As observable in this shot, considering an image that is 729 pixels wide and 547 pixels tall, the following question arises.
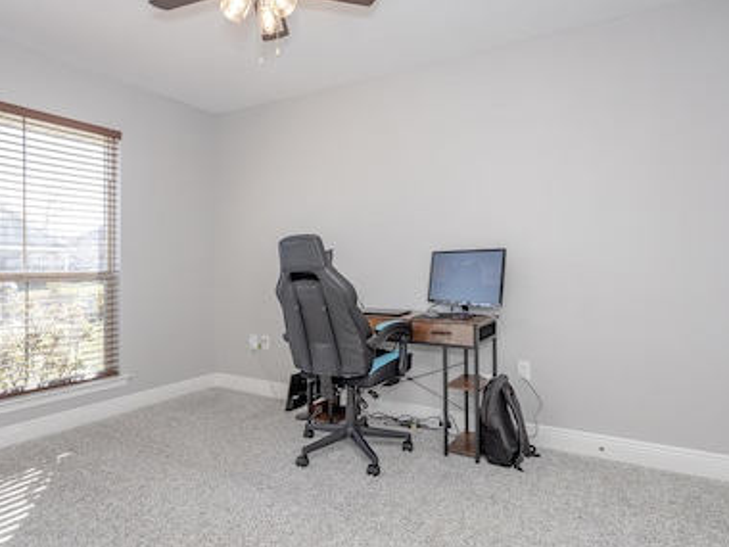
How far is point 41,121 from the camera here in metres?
3.01

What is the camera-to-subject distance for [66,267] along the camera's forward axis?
317 centimetres

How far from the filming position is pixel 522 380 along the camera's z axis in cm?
307

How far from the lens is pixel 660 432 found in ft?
8.99

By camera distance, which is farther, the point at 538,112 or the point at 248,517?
the point at 538,112

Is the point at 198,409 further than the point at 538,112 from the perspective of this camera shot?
Yes

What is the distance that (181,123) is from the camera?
4.00 meters

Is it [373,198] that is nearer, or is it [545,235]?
[545,235]

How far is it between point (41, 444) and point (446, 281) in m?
2.71

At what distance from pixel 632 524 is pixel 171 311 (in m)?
3.30

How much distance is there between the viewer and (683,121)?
2.70 meters

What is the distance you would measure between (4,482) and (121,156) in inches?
89.1

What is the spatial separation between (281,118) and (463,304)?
2.16 metres

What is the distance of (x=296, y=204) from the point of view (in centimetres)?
392

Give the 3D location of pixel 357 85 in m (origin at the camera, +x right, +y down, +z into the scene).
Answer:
(-0.07, -1.38, 3.65)

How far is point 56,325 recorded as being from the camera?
3101 mm

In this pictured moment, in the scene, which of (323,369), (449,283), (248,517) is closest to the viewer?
(248,517)

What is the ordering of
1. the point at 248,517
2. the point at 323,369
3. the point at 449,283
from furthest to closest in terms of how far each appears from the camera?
the point at 449,283 > the point at 323,369 > the point at 248,517

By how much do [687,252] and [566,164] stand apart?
2.52ft

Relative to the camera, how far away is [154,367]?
3739 mm

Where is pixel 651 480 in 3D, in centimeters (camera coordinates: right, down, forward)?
(141, 103, 256)

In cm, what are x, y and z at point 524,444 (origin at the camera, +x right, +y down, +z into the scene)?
(85, 93, 274)

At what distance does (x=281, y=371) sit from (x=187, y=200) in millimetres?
1641
